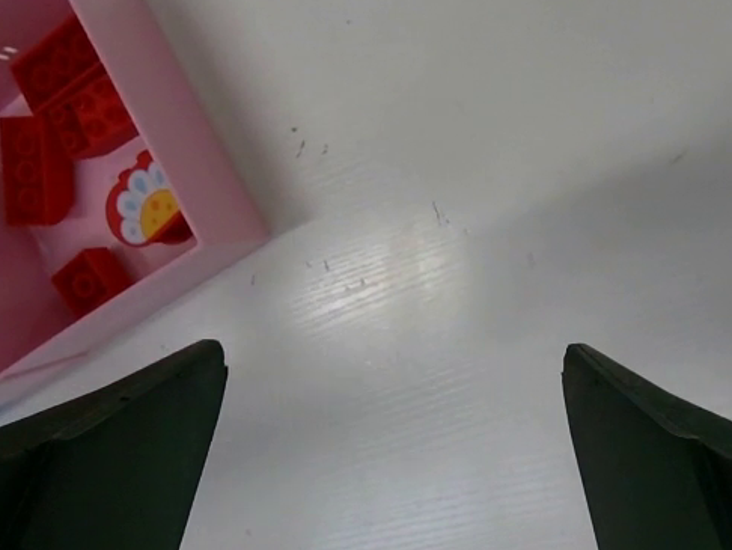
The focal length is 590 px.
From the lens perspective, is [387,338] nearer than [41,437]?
No

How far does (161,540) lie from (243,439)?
257 millimetres

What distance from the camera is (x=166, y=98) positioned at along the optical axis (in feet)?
1.04

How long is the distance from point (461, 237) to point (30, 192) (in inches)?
10.03

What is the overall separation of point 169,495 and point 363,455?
0.23m

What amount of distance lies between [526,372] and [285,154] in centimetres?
18.0

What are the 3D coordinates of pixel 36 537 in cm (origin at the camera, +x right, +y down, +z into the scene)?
(-4.3, 3.5, 8.1)

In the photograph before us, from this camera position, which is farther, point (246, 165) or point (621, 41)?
point (246, 165)

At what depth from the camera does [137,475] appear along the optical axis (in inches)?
4.26

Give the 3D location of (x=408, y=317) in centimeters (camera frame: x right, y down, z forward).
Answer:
(2.4, 2.3, 32.7)

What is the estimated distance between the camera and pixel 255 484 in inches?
14.53

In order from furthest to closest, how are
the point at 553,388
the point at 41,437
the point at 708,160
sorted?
the point at 553,388 → the point at 708,160 → the point at 41,437

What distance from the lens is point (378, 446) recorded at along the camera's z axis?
1.119 ft

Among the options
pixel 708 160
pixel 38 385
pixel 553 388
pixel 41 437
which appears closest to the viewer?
pixel 41 437

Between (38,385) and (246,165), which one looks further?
(38,385)

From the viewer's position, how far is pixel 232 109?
34.5cm

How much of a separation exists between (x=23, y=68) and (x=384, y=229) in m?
0.23

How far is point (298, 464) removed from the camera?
14.10 inches

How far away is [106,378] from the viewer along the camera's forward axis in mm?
393

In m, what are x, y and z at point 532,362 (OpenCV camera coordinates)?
(0.089, 0.047, 0.309)

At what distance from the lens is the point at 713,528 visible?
71mm

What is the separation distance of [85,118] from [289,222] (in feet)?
0.43

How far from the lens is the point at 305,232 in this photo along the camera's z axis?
34.0cm
